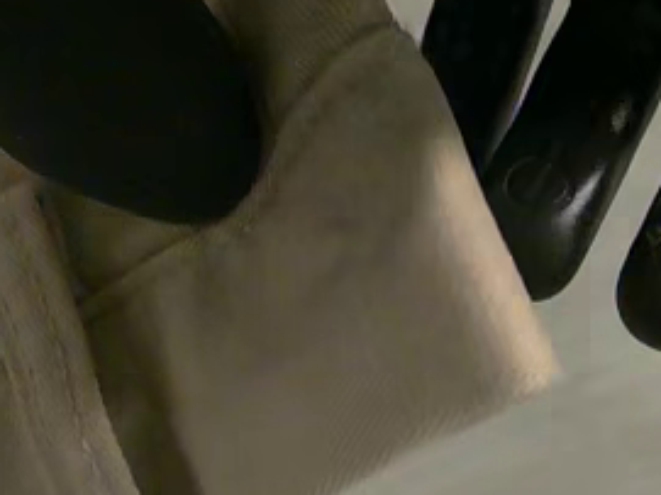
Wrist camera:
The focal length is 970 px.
(1) Find the distance between pixel (x=371, y=493) and the camera. (Unit: millimetres)
Solution: 604 millimeters.
(2) So how far away from us is pixel (x=481, y=474) in this picture (millimetres)?
Solution: 602 millimeters.
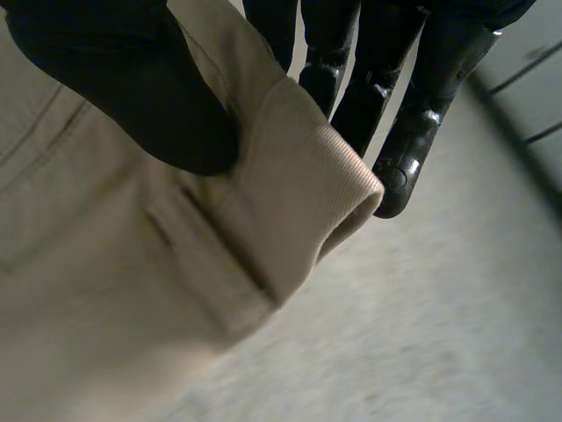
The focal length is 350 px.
(3) Find the distance between pixel (x=491, y=119) and the camera. (Unit: millimetres)
Solution: 2108 millimeters.
(4) So how far away from us is pixel (x=509, y=134) in this picture (millimetres)?
Solution: 2149 millimeters.
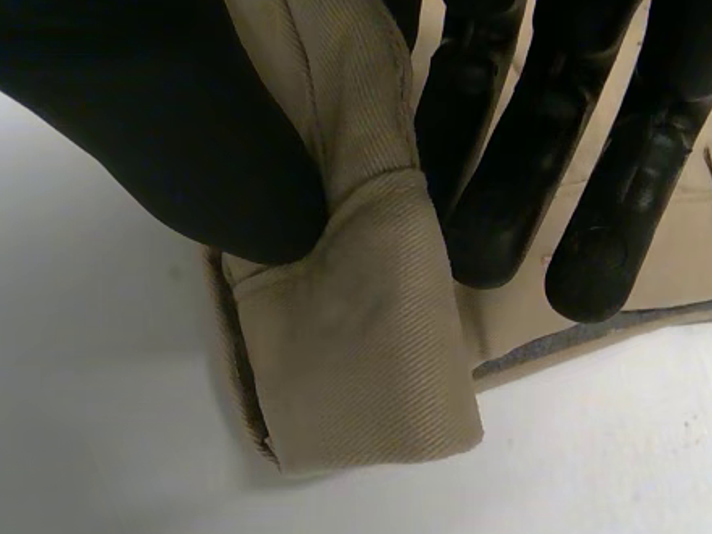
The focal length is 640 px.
(5) Find the distance between pixel (x=26, y=144) and the camera. (Unit: millimetres)
Solution: 138 millimeters.
(6) So how far away from us is pixel (x=461, y=505) in this picture (millimetres)?
Solution: 158 millimeters.
